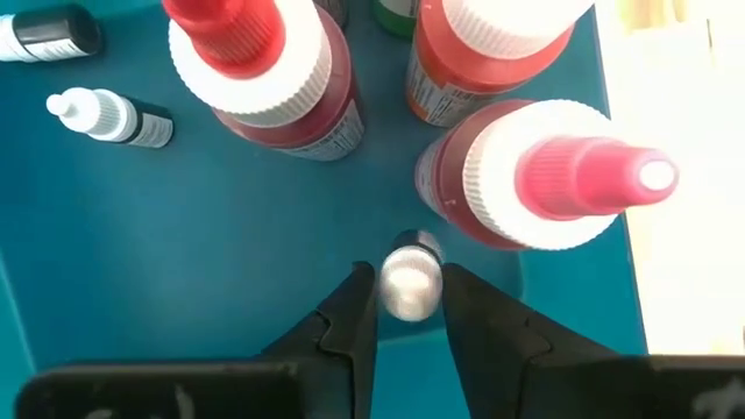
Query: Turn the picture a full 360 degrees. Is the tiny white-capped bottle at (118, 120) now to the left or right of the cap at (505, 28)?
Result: left
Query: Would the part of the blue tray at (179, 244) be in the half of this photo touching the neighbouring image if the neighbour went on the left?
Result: yes
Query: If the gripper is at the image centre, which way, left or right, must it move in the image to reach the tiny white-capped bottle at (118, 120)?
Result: left
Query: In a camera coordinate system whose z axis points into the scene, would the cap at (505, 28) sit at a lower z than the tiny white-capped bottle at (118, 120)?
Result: yes
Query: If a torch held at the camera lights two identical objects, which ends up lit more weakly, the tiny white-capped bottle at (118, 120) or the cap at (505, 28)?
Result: the tiny white-capped bottle
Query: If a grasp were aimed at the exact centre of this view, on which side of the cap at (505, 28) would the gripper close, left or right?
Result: left
